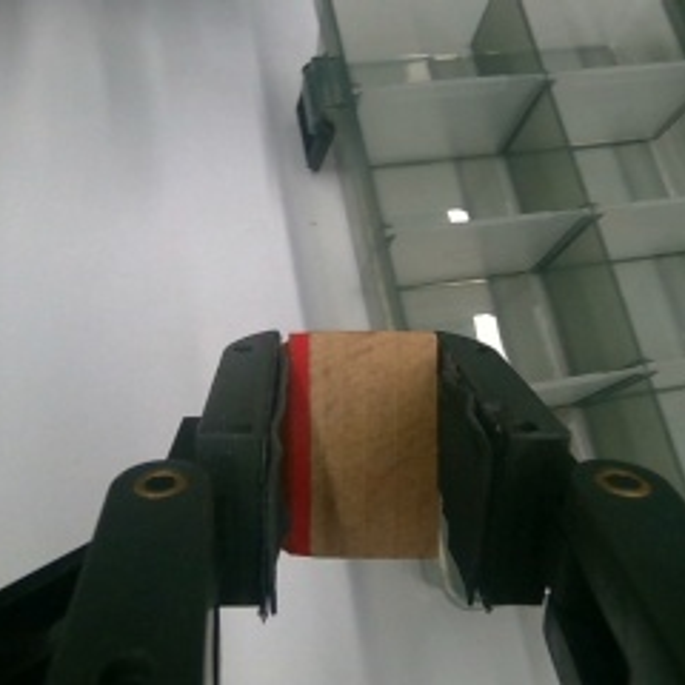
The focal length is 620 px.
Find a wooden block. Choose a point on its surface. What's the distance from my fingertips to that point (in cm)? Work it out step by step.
Where the fingertips would meet: at (353, 378), depth ≈ 11.2 cm
Wooden block: at (361, 489), depth ≈ 8.2 cm
Forward = object depth - fingertip depth = 8.2 - 11.2 = -3.0 cm
Right of the fingertips ≈ -0.1 cm
Down from the fingertips ≈ 1.3 cm
Distance = √(forward² + right² + down²) = √((-3.0)² + (-0.1)² + 1.3²) = 3.3 cm
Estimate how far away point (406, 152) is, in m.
0.221
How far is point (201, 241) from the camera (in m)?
0.213
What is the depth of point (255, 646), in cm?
17.6
